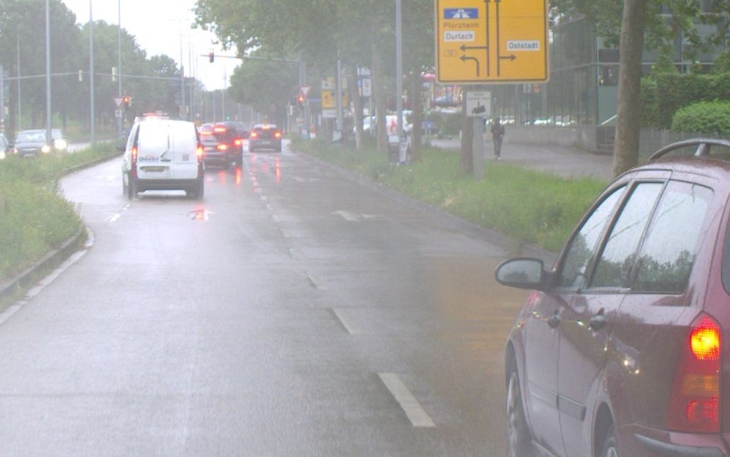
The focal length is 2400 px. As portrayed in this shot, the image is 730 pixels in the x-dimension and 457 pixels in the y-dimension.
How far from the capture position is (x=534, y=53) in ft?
181

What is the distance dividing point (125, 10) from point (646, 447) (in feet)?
160

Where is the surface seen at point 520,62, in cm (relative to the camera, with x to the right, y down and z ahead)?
(356, -378, 5518)

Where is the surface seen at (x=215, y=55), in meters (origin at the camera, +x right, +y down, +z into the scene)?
(-3.44, -3.96, 55.17)

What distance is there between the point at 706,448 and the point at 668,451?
20 centimetres

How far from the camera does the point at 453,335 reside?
55363 millimetres

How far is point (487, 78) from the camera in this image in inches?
2418

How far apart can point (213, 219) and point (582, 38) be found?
30.9ft

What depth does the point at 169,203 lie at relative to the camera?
181 ft

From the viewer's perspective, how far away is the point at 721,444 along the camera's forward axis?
6719 mm

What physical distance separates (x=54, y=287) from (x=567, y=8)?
33.4 m

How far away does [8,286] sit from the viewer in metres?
20.9

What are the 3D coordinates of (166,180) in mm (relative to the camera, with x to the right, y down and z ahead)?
(-4568, -1092, 55074)

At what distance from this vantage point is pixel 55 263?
2476 centimetres

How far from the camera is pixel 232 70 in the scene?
55260 mm

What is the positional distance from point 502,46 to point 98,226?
23.4 meters

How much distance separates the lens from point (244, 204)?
182 ft

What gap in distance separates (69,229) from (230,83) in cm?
2564
